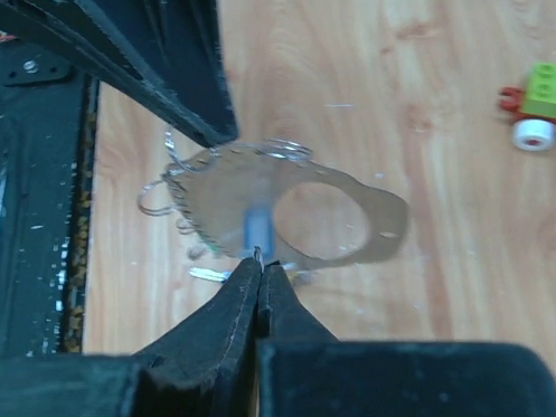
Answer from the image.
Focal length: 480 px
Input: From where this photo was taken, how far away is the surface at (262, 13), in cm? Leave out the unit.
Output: 44.3
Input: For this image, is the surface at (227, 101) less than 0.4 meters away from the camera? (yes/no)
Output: yes
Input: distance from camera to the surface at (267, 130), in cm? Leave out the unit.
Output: 40.3
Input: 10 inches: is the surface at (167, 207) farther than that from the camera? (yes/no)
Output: yes
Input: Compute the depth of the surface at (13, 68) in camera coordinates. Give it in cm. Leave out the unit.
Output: 44.8
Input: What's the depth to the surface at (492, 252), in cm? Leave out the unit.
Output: 34.8
